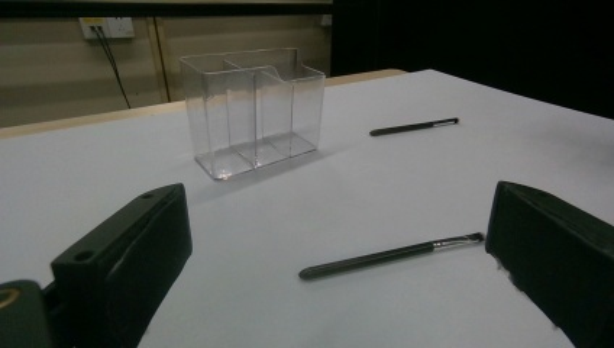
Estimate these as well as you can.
| width of the organizer | 5.2 inches. |
